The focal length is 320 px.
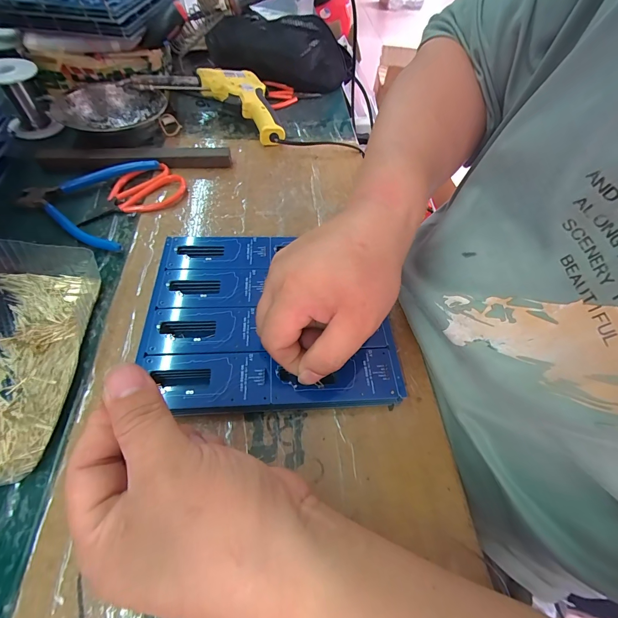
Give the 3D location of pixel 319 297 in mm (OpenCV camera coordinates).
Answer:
(6, -7, 190)

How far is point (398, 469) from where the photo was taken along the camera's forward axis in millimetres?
220

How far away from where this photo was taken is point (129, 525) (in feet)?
0.40

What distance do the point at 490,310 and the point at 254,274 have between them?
0.19m

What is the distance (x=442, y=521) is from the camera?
20.4cm

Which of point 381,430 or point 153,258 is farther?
point 153,258

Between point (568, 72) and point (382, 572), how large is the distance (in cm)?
28.3

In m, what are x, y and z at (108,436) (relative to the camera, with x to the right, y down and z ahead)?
(-0.094, 0.059, 0.151)

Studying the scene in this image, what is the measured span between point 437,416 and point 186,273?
0.767ft

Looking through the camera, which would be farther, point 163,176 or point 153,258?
point 163,176

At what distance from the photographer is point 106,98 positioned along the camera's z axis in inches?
17.02

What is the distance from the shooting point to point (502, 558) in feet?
0.95

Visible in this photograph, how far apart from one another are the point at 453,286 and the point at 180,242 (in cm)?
24.2

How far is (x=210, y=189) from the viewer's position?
369 millimetres

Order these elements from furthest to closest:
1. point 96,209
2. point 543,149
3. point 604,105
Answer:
point 96,209, point 543,149, point 604,105

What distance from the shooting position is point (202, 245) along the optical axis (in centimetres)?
29.9

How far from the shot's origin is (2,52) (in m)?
0.41

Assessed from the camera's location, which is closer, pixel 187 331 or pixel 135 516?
pixel 135 516

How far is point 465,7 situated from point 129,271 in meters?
0.36

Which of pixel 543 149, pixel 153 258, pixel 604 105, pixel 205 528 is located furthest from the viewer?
pixel 153 258

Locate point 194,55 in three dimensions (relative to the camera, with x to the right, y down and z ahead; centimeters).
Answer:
(-19.5, -42.9, 54.7)

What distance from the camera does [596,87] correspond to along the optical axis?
0.579 feet
